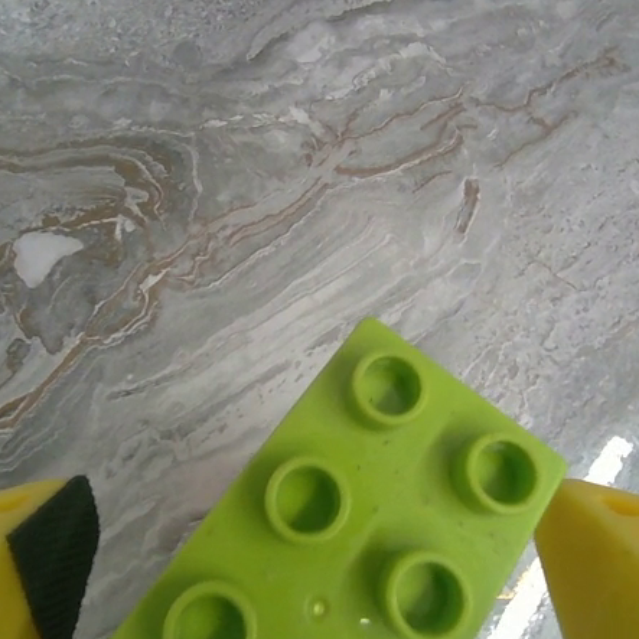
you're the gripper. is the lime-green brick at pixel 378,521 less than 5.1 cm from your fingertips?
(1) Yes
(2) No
1
